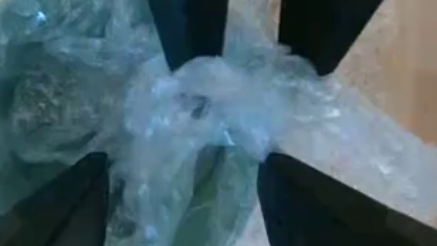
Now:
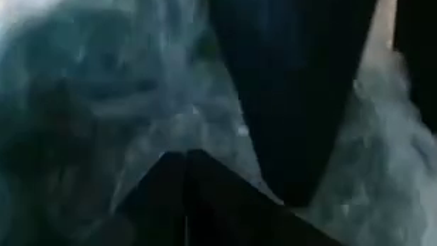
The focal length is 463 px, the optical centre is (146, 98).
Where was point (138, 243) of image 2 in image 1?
on the gripper
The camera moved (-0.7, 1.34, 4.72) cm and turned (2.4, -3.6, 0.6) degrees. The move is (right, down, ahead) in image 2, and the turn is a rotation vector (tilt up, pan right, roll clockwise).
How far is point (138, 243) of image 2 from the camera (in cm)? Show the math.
Match in image 1: it moves with the camera, so can't triangulate
Depth by eye ≈ 6.3 cm
